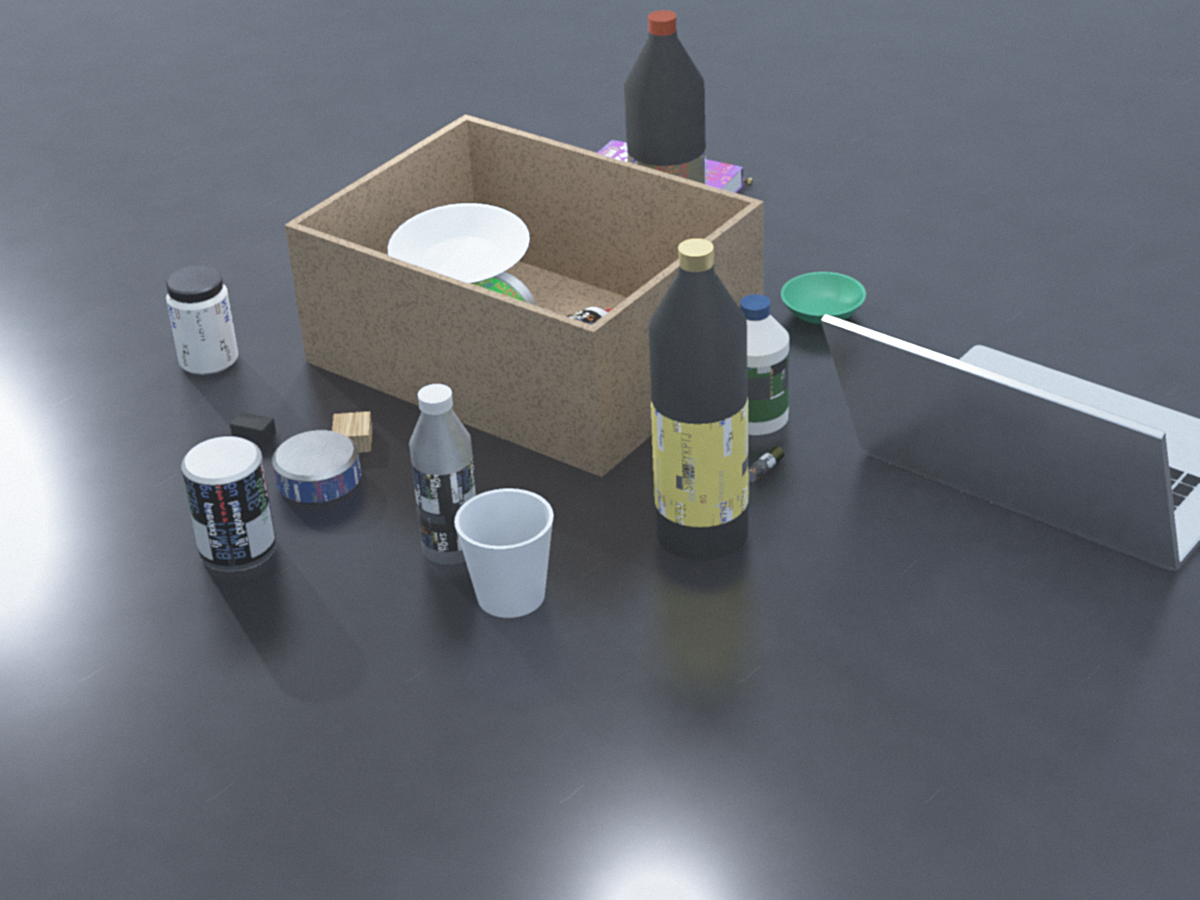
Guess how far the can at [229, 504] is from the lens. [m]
1.87
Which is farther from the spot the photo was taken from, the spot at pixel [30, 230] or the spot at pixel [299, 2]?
spot at pixel [299, 2]
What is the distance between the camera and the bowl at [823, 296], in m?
2.27
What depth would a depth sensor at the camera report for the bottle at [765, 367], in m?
2.02
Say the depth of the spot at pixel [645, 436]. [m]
2.06
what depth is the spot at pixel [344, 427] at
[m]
2.07
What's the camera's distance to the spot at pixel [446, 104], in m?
2.73
